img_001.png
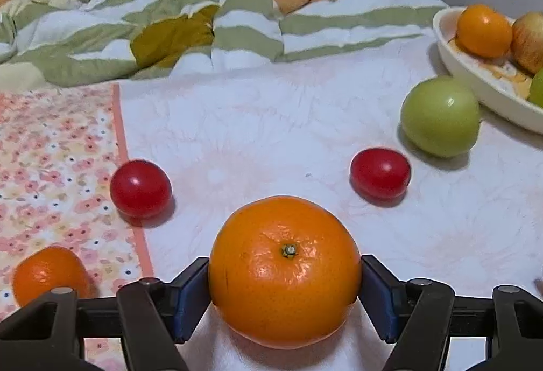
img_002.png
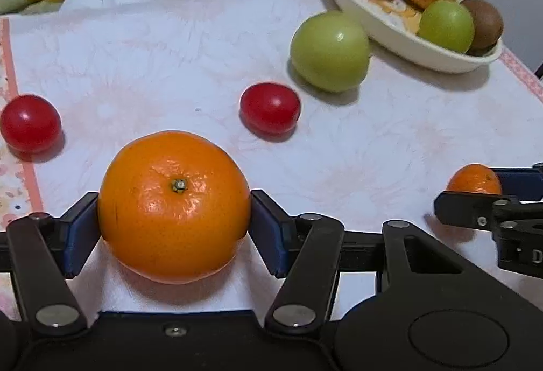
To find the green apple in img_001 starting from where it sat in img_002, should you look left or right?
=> Right
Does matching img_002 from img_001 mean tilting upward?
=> No
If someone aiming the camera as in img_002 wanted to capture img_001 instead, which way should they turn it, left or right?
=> Left
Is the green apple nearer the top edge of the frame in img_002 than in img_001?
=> Yes
